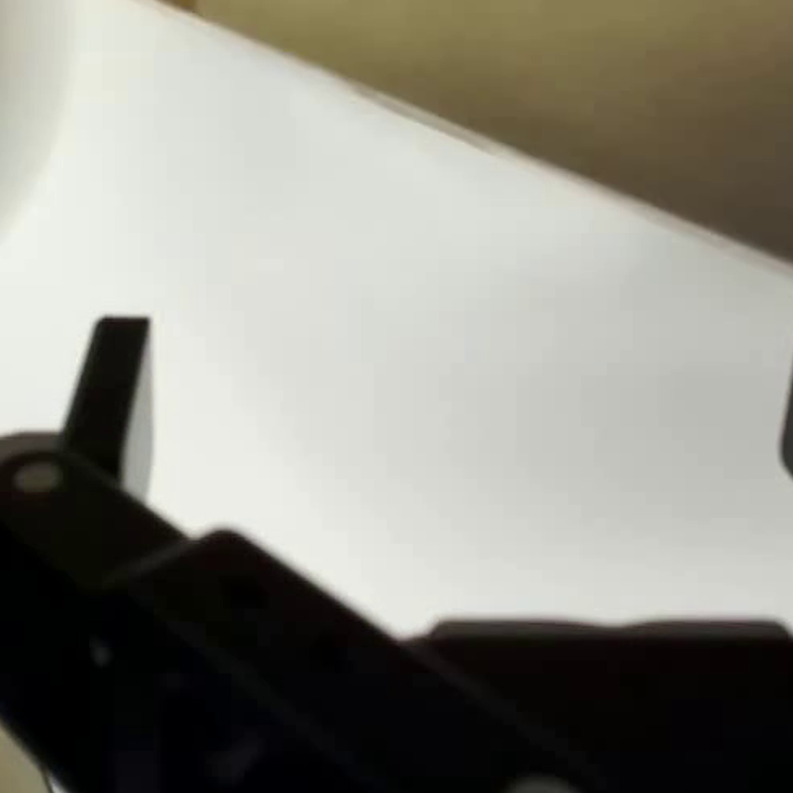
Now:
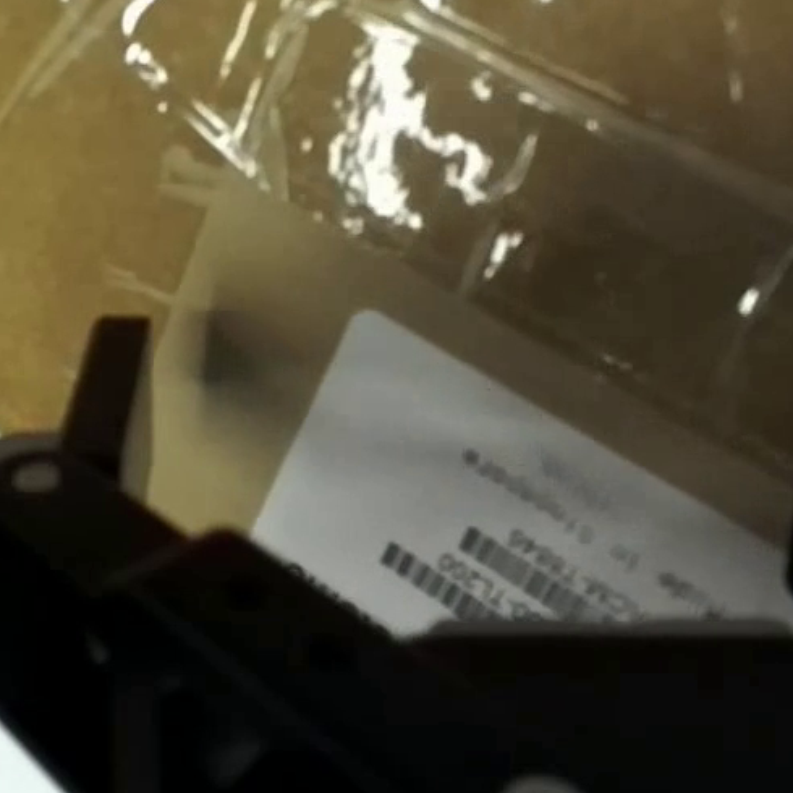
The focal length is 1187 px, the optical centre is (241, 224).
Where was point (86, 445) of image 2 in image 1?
on the gripper
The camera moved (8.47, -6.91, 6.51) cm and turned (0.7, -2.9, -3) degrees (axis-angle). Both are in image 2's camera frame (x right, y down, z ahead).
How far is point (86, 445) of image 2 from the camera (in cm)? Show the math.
In image 1: it moves with the camera, so can't triangulate
Depth by eye ≈ 12.5 cm
